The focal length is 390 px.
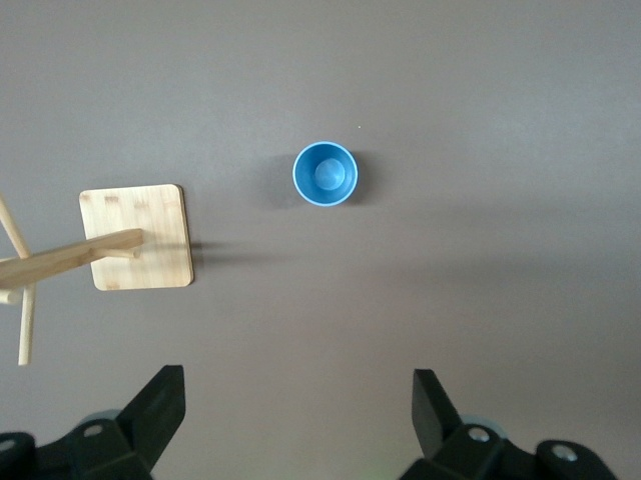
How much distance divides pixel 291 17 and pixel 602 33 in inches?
16.76

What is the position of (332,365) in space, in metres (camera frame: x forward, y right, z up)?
(0.630, 0.014, -0.197)

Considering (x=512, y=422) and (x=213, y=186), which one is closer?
(x=213, y=186)

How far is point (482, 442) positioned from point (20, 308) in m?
0.769

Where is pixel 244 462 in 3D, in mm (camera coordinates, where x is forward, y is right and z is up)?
(672, -137, -381)

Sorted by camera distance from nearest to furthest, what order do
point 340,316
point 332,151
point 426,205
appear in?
1. point 332,151
2. point 426,205
3. point 340,316

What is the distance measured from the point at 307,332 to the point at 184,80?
42.4 cm

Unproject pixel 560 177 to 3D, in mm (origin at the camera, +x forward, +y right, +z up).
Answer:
(561, 345, 98)

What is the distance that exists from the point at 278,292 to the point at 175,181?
23.2 cm

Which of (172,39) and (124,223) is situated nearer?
(172,39)

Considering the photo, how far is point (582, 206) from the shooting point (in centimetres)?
56.7

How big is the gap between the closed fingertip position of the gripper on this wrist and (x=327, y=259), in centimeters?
43.7

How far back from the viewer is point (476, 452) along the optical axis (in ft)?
0.319

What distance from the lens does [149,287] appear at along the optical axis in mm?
610

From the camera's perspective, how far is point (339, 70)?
1.803 ft

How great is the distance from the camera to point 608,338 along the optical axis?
0.600 metres

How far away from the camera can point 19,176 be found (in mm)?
599

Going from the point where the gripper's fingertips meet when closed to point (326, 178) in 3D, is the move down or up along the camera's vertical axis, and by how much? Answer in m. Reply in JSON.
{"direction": "up", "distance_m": 0.160}

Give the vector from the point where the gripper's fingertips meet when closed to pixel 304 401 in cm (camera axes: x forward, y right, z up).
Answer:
(48.0, -2.1, -20.0)

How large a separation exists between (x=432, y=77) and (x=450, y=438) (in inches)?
21.23

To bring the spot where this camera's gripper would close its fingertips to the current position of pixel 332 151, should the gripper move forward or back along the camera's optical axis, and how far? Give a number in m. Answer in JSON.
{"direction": "forward", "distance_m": 0.365}

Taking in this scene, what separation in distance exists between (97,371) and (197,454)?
224 millimetres

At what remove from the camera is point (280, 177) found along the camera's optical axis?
580mm

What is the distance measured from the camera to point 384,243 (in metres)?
0.591

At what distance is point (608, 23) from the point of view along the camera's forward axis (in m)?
0.523

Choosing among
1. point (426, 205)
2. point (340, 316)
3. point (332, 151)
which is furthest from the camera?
point (340, 316)

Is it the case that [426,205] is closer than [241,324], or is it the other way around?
[426,205]
